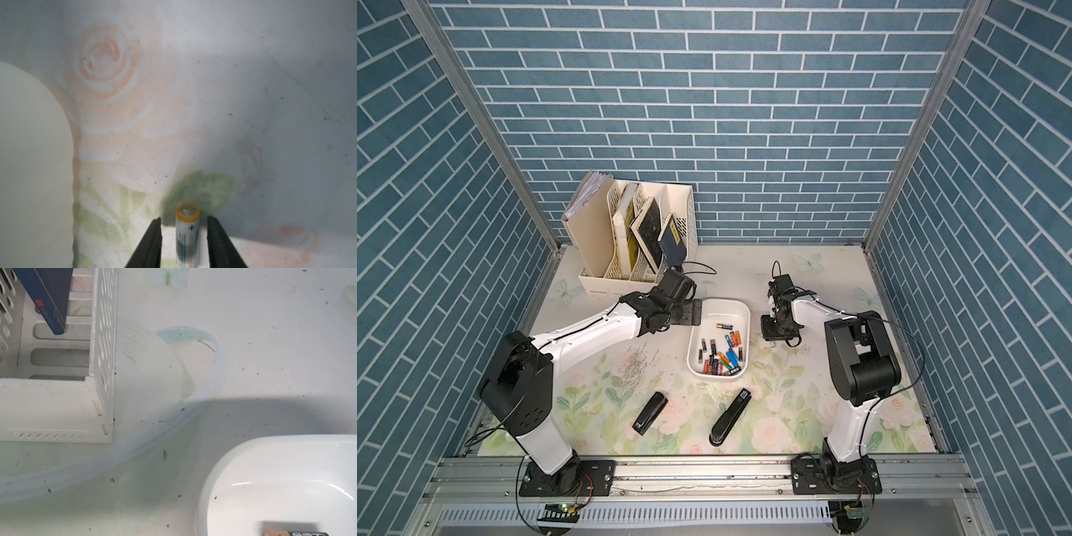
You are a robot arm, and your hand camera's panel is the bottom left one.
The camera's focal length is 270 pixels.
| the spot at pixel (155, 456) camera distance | 219 millimetres. |
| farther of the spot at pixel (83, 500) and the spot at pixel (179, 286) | The spot at pixel (179, 286). |
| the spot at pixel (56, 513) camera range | 193 millimetres. |
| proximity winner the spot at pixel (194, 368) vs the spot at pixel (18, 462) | The spot at pixel (18, 462). |
